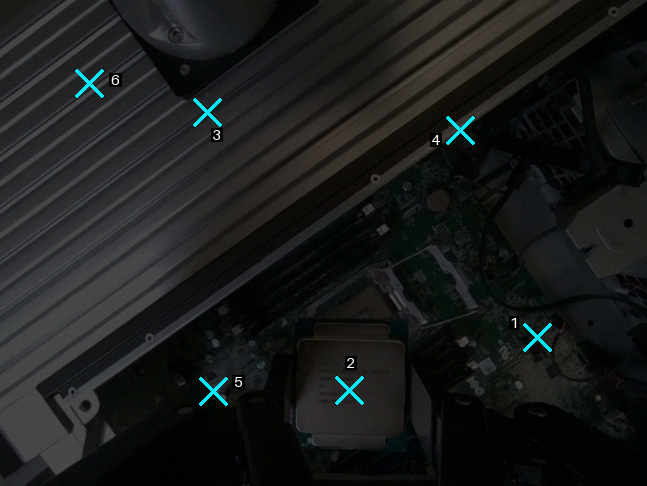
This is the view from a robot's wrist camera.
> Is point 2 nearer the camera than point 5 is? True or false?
true
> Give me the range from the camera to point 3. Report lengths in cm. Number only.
37.0
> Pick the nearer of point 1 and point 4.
point 4
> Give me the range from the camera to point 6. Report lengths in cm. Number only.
37.4
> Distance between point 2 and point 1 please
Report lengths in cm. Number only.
27.3
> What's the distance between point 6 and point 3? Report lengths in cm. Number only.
11.9
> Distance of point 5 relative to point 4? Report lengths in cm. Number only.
29.7
